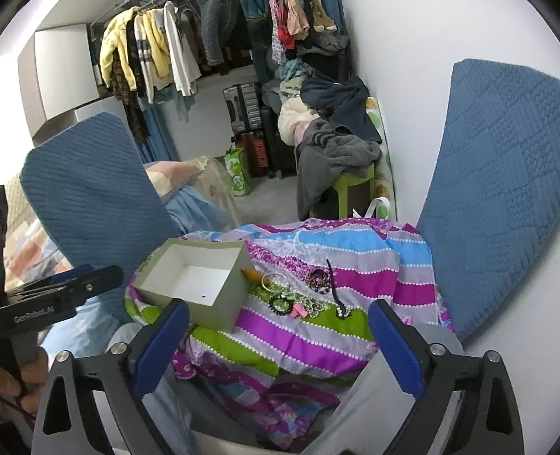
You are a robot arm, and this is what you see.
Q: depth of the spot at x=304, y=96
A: about 44.9 in
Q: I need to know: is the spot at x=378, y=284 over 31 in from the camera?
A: no
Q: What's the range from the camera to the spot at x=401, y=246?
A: about 20.1 in
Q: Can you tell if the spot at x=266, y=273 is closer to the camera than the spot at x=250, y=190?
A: yes
